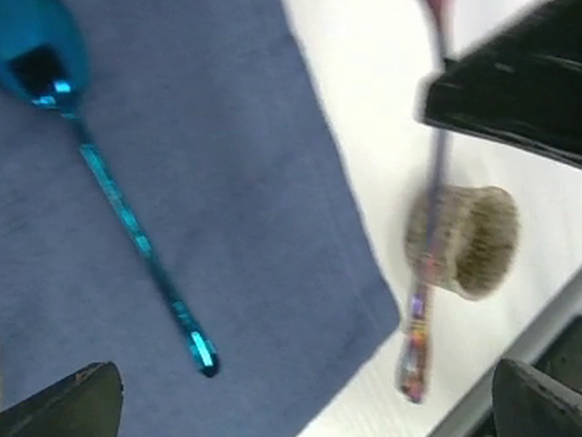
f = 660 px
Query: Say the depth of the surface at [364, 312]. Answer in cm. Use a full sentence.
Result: The surface at [364, 312] has a depth from the camera of 40.6 centimetres.
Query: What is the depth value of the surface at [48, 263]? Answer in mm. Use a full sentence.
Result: The z-distance from the camera to the surface at [48, 263] is 279 millimetres.
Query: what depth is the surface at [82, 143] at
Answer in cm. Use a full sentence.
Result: The estimated depth of the surface at [82, 143] from the camera is 28.0 centimetres.
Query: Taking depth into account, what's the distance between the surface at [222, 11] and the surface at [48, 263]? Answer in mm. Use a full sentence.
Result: The direct distance between the surface at [222, 11] and the surface at [48, 263] works out to 139 millimetres.
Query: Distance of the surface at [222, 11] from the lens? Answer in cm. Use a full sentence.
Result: The surface at [222, 11] appears at a camera distance of 31.6 centimetres.
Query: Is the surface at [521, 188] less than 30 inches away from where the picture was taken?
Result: Yes
